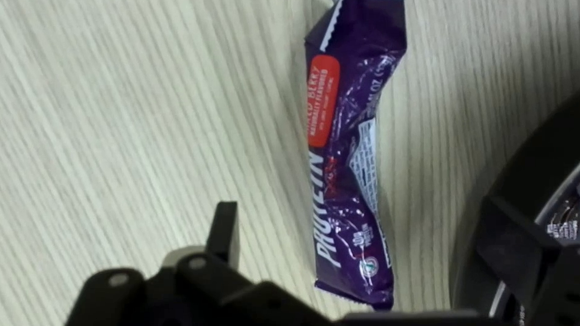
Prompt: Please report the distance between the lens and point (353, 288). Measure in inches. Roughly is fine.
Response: Roughly 8 inches

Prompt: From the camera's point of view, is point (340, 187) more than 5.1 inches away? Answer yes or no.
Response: Yes

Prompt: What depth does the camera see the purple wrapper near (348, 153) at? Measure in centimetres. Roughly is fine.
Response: Roughly 18 centimetres

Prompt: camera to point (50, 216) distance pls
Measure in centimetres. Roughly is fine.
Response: Roughly 21 centimetres

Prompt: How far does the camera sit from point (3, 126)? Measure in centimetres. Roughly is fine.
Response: Roughly 19 centimetres

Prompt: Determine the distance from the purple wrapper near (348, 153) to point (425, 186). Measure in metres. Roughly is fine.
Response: Roughly 0.06 metres

